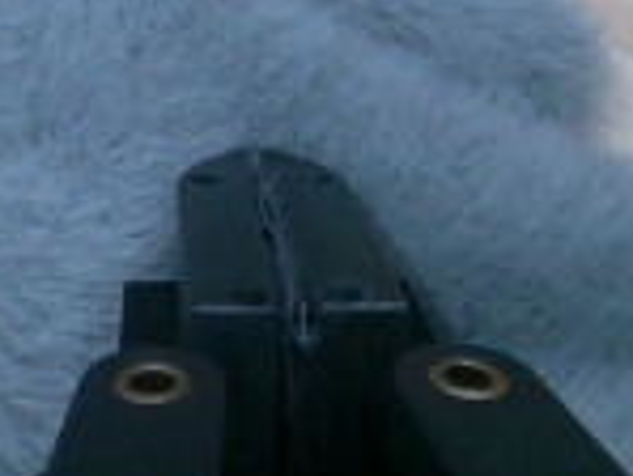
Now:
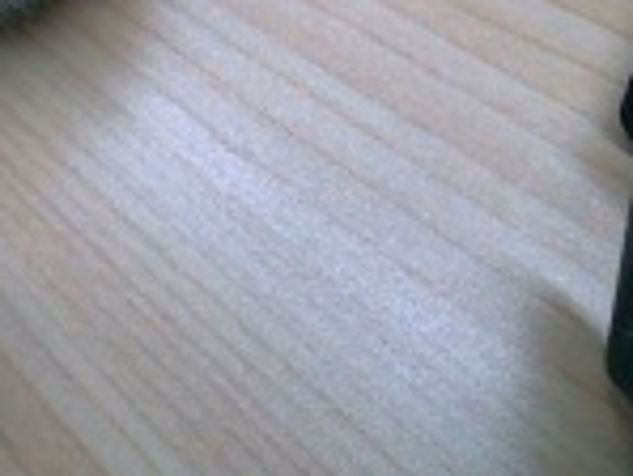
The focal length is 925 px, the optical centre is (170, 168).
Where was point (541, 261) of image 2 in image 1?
out of view
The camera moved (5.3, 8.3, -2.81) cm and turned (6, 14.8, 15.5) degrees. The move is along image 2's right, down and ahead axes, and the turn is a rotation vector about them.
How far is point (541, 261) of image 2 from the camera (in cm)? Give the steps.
Match in image 1: out of view, so can't triangulate
Depth by eye ≈ 11.0 cm
